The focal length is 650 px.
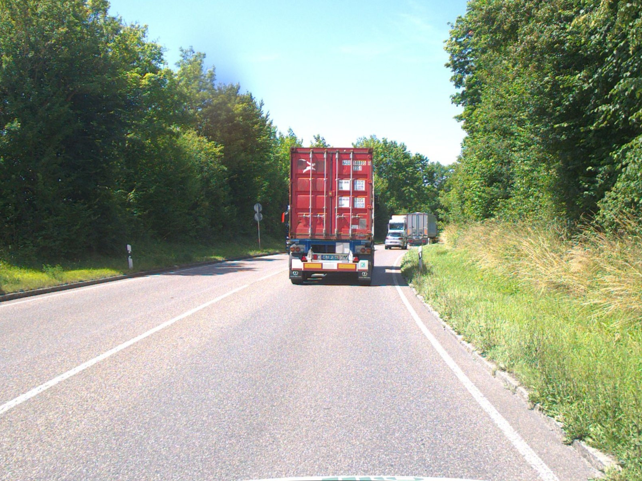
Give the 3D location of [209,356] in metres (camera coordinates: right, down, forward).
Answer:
(-1.30, 1.28, 7.59)

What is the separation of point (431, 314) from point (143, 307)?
523 centimetres

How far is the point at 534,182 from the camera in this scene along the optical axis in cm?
2133

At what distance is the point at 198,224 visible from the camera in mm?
42828

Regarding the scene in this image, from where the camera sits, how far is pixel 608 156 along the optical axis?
1411 centimetres

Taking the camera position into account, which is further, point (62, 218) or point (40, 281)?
point (62, 218)

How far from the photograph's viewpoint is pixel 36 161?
23.0m

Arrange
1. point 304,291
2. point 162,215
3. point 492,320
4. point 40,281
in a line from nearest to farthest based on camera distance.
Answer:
point 492,320, point 304,291, point 40,281, point 162,215

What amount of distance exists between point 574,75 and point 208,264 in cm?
1652

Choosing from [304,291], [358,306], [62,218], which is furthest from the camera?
[62,218]

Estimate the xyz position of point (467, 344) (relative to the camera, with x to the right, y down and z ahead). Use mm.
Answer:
(1915, 1302, 8424)

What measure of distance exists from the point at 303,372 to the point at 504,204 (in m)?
18.0

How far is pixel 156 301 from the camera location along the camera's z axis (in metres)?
13.3

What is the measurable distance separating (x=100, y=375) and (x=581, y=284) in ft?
30.4

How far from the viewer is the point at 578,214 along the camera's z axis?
15743mm

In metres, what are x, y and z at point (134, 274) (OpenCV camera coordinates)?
(-5.89, 1.03, 20.63)

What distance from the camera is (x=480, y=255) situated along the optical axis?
21.4 meters

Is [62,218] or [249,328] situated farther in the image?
[62,218]

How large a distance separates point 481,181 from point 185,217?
62.8 ft

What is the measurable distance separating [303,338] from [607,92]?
8728 millimetres

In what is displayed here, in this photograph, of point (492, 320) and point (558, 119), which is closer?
point (492, 320)

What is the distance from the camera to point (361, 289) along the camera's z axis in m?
15.8

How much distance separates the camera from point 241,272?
21.1 metres
